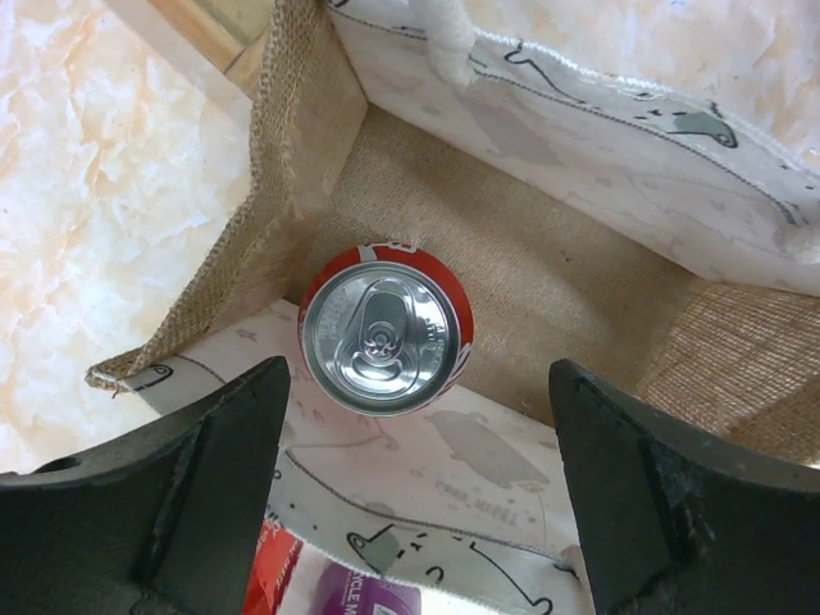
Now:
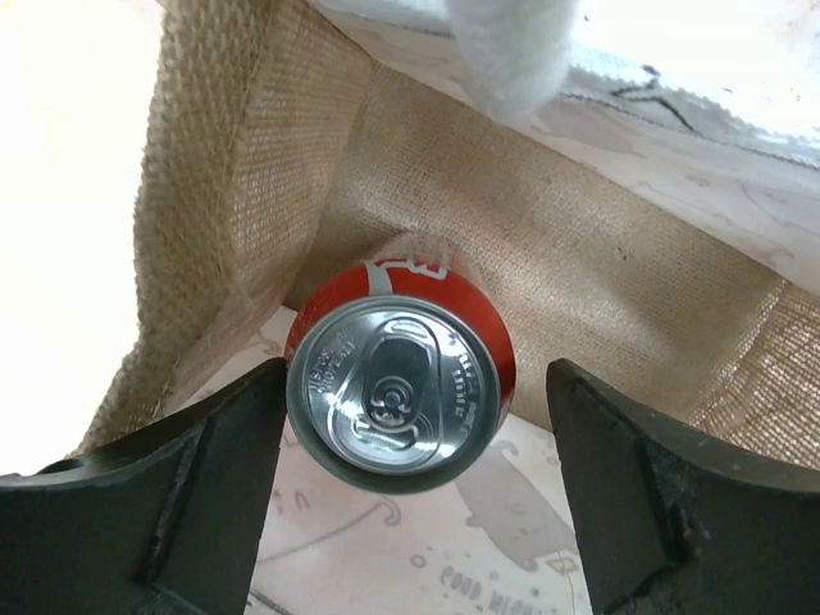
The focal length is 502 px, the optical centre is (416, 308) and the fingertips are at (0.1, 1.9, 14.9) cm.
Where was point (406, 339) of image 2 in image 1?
[390, 293]
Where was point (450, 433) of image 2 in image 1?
[425, 364]
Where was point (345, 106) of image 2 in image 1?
[348, 126]
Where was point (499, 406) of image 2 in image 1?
[460, 345]
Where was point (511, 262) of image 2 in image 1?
[477, 264]
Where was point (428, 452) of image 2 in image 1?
[410, 378]
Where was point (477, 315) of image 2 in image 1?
[445, 279]
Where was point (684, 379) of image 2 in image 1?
[620, 360]
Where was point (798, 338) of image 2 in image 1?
[695, 311]
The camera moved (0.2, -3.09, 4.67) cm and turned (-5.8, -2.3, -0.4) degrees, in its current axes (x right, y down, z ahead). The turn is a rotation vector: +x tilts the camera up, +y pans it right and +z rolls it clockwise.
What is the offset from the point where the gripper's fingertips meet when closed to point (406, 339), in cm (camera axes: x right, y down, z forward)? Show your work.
Match in image 1: (390, 293)
Lens distortion: small
Corrected for the turn = (390, 293) rotated by (5.8, 2.3, 0.4) degrees = (410, 242)
Disparity in y = 242 − 339 = -97 px
Pixels from centre = 242 − 308 = -66 px
Depth = (focal length × move down − pixels from centre × move ahead) / disparity = (502 × (-3.09) − (-66) × 4.67) / (-97) = (-1551.18 − (-308.22)) / (-97) = -1242.96 / (-97) = 12.8 cm
Right of the camera = (x − centre x) × depth / focal length = (406 − 416) × 12.8 / 502 = -0.3 cm
Down from the camera = (y − centre y) × depth / focal length = (339 − 308) × 12.8 / 502 = 0.8 cm
Offset = (right, down, depth) − fingertips = (-0.3, 0.8, 12.8) − (0.1, 1.9, 14.9) = (-0.4, -1.1, -2.1) cm
Between the fingers? no
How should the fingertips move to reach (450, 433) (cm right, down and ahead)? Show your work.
Match in image 1: (425, 364)
Lens distortion: small
Corrected for the turn = (425, 364) rotated by (5.8, 2.3, 0.4) degrees = (445, 313)
Disparity in y = 313 − 433 = -120 px
Pixels from centre = 313 − 308 = 5 px
Depth = (focal length × move down − pixels from centre × move ahead) / disparity = (502 × (-3.09) − 5 × 4.67) / (-120) = (-1551.18 − 23.35) / (-120) = -1574.53 / (-120) = 13.1 cm
Right of the camera = (x − centre x) × depth / focal length = (450 − 416) × 13.1 / 502 = 0.9 cm
Down from the camera = (y − centre y) × depth / focal length = (433 − 308) × 13.1 / 502 = 3.3 cm
Offset = (right, down, depth) − fingertips = (0.9, 3.3, 13.1) − (0.1, 1.9, 14.9) = (0.8, 1.4, -1.8) cm
Between the fingers? yes
